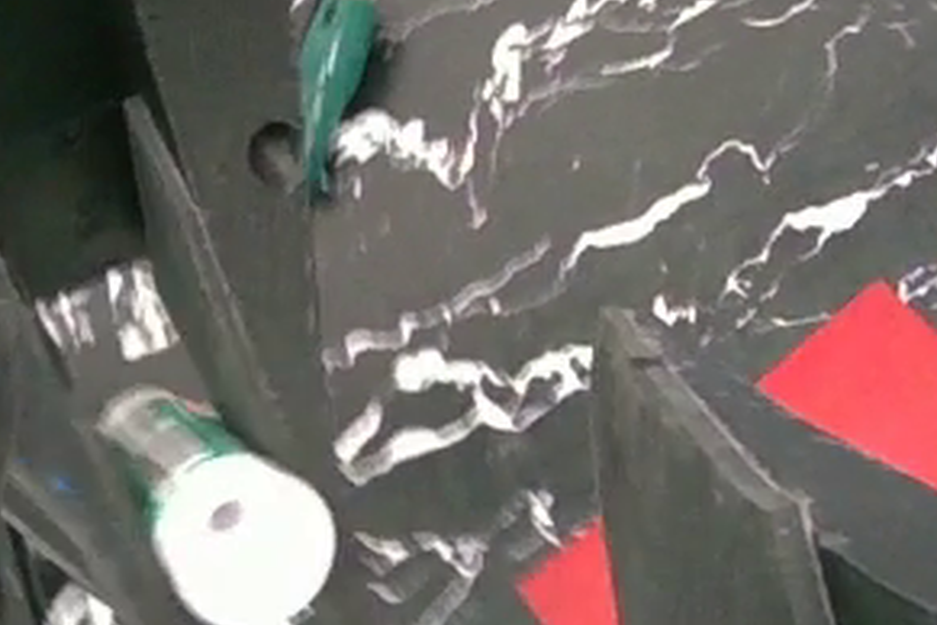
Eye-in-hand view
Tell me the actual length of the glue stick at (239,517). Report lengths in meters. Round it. It's about 0.04 meters long.
